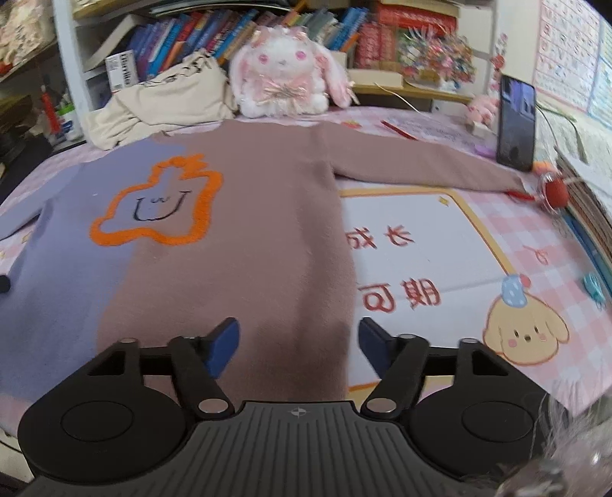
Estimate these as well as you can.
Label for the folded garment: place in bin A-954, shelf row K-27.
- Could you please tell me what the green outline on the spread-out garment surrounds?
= The outline is actually orange, not green, and it surrounds a simple smiling face.
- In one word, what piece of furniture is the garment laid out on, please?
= Table
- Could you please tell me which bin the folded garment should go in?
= Bin A-954
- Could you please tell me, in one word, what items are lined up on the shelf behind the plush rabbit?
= Books
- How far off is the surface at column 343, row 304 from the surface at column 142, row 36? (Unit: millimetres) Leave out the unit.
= 688
